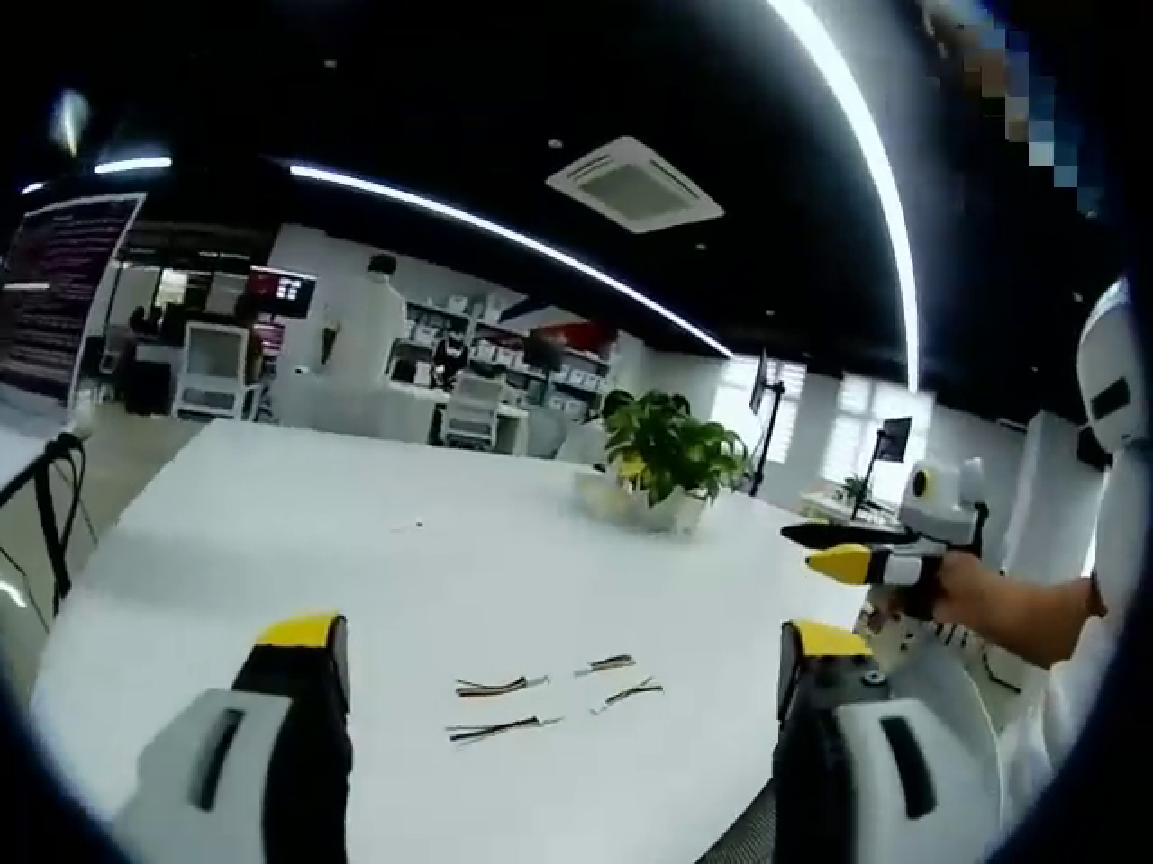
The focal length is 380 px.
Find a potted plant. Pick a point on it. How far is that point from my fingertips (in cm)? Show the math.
Where the fingertips would meet: pixel (563, 595), depth: about 12.4 cm
Potted plant: pixel (671, 458), depth: about 84.9 cm
Ahead = object depth - fingertip depth = 84.9 - 12.4 = 72.5 cm
Right of the fingertips: about 23.0 cm
Down from the fingertips: about -2.9 cm
Total distance = sqrt(ahead^2 + right^2 + down^2) = sqrt(72.5^2 + 23.0^2 + (-2.9)^2) = 76.1 cm
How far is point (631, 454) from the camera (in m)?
0.872
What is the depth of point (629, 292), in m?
4.650
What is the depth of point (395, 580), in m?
0.413
